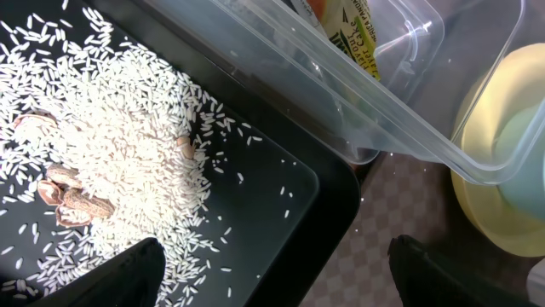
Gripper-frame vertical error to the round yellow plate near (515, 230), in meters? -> down 0.103 meters
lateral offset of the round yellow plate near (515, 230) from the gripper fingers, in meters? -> right 0.224 meters
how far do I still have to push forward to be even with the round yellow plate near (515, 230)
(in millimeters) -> 127 millimeters
